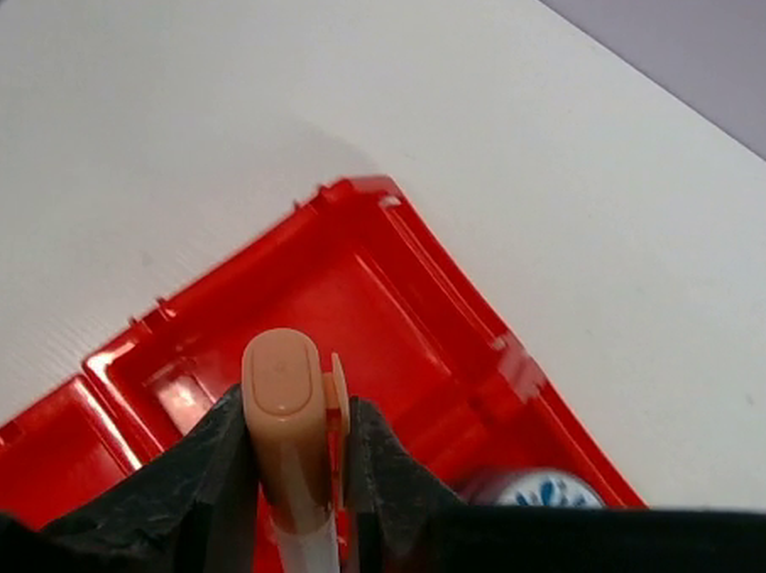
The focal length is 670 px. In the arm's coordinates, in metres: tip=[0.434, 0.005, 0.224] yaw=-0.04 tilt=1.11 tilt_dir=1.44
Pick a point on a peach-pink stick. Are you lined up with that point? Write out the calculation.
Peach-pink stick: pixel (281, 389)
Going straight down, the gripper lands at: (304, 410)
Gap right in the picture ≈ -0.008 m
Gap up in the picture ≈ 0.001 m
Picture right, in the arm's axes = (cos(yaw), sin(yaw)) = (cos(-0.04), sin(-0.04)) = (0.999, -0.040)
Picture up, in the arm's axes = (-sin(yaw), cos(yaw)) = (0.040, 0.999)
Move = gap right × picture right + gap up × picture up = -0.008 × (0.999, -0.040) + 0.001 × (0.040, 0.999) = (-0.008, 0.001) m
Target = tip + move = (0.434, 0.005) + (-0.008, 0.001) = (0.426, 0.006) m
Distance to move = √((-0.008)² + 0.001²) = 0.008 m
Lined up (within 0.02 m)? 0.008 < 0.02, so yes
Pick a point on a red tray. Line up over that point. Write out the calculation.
Red tray: pixel (408, 288)
Going straight down, the gripper lands at: (304, 410)
Gap right in the picture ≈ 0.080 m
Gap up in the picture ≈ 0.086 m
Picture right, in the arm's axes = (cos(yaw), sin(yaw)) = (cos(-0.04), sin(-0.04)) = (0.999, -0.040)
Picture up, in the arm's axes = (-sin(yaw), cos(yaw)) = (0.040, 0.999)
Move = gap right × picture right + gap up × picture up = 0.080 × (0.999, -0.040) + 0.086 × (0.040, 0.999) = (0.083, 0.083) m
Target = tip + move = (0.434, 0.005) + (0.083, 0.083) = (0.517, 0.088) m
Distance to move = √(0.083² + 0.083²) = 0.117 m
Lined up to begin with (within 0.02 m)? 0.117 ≥ 0.02, so no
